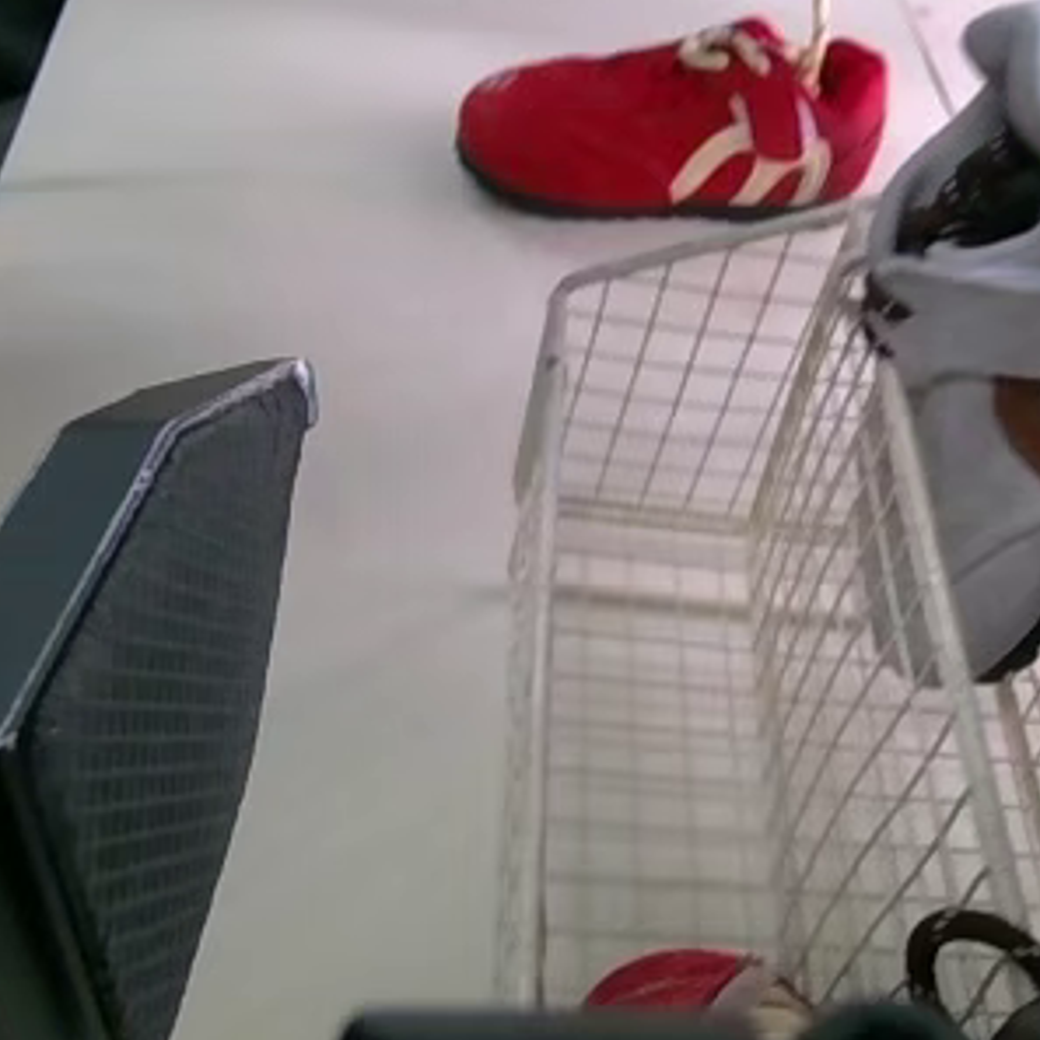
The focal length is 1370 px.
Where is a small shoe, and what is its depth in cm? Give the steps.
Pixel: (709, 124)
Endpoints: (460, 117), (884, 117)
Size in the image = 884 - 460 = 424 px
Physical size ~ 16.6 cm
Depth = focal length * physical size / size in the image = 1370 * 16.6 / 424 = 53.6 cm
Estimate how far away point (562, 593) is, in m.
0.401
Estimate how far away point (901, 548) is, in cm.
27.8
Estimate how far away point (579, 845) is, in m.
0.344
